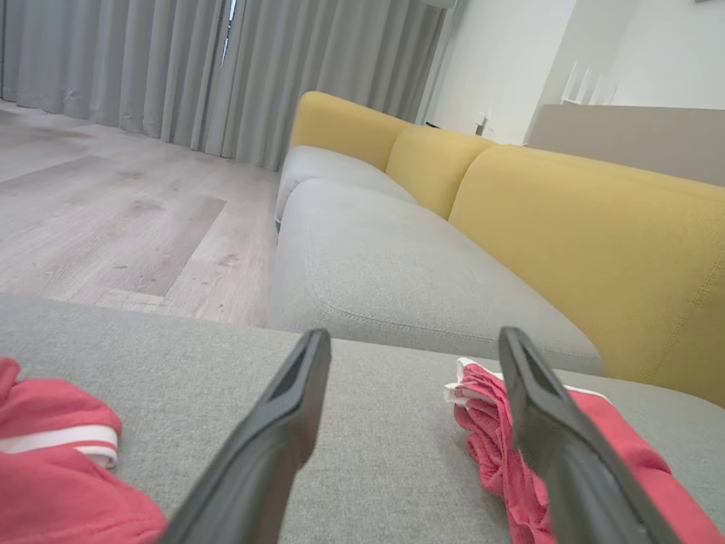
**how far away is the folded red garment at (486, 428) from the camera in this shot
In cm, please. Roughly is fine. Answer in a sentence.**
The folded red garment at (486, 428) sits 27 cm from the camera.

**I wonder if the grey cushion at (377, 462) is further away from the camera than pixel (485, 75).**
no

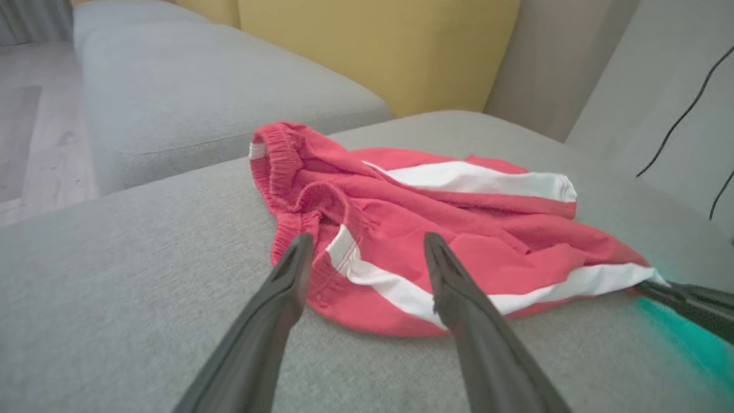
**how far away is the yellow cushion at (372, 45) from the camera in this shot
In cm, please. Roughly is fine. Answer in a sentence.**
The yellow cushion at (372, 45) sits 71 cm from the camera.

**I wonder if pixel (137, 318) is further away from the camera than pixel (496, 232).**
no

